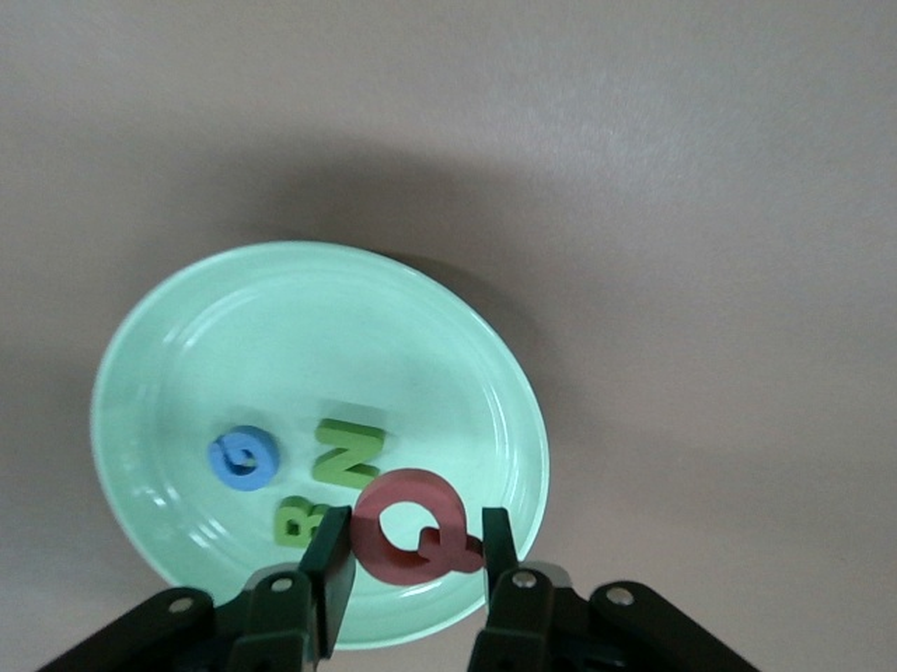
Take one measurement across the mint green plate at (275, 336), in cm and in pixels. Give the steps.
Actual size ≈ 18.9 cm
Edge pixels: (94, 447), (524, 376)
Size in pixels = √((524 - 94)² + (447 - 376)²) = 436 px
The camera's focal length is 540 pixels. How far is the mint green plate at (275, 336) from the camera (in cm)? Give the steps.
Distance = focal length × actual size / size in pixels = 540 × 18.9 / 436 = 23.4 cm
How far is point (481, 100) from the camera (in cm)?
20.8
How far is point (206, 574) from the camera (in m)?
0.263
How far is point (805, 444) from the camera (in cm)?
24.2
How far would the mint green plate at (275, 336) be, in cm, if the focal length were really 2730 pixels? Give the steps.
Distance = focal length × actual size / size in pixels = 2730 × 18.9 / 436 = 118.3 cm
